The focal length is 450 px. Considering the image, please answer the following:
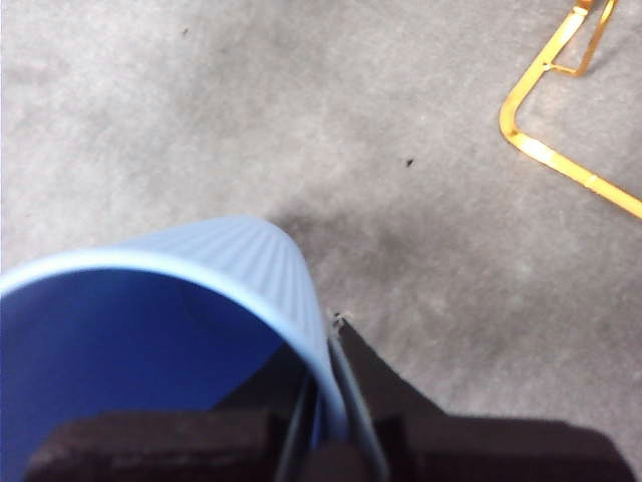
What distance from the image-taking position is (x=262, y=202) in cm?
21.2

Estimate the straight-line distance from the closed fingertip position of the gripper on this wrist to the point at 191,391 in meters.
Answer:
0.056

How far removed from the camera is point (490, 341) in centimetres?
17.4

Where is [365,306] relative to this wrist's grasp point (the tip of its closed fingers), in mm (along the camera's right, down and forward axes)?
(16, 2, 57)

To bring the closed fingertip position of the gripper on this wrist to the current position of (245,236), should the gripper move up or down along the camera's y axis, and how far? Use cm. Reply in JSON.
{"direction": "up", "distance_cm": 2.7}

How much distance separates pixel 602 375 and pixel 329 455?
0.141 meters

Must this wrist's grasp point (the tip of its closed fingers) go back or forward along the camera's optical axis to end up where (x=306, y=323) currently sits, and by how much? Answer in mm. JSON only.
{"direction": "back", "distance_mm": 34}

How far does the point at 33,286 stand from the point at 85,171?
17.0cm

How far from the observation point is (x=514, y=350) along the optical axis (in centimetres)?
17.1

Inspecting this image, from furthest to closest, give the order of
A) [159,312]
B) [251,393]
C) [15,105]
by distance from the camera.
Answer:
[15,105], [159,312], [251,393]

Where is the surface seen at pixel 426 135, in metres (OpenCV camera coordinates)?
(0.042, -0.045, 0.194)

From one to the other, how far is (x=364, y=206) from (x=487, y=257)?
55 millimetres

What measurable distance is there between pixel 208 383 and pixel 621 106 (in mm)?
185

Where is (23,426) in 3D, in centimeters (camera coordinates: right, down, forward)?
(-7.2, 4.4, 10.7)

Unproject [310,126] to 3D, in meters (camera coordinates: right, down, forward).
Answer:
(-0.009, -0.053, 0.211)

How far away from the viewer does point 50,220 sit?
0.249 meters

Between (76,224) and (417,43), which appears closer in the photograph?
(417,43)

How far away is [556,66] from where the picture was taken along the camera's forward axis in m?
0.181

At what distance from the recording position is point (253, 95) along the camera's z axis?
22.3 cm

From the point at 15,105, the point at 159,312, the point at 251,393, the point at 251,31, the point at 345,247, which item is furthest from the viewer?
the point at 15,105

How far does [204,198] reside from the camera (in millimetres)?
222

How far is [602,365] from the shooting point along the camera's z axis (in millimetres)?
162

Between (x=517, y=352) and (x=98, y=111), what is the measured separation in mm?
242

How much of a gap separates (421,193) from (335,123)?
52mm

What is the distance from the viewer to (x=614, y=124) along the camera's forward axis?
0.173 meters

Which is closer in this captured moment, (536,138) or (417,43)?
(536,138)

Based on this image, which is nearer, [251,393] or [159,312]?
[251,393]
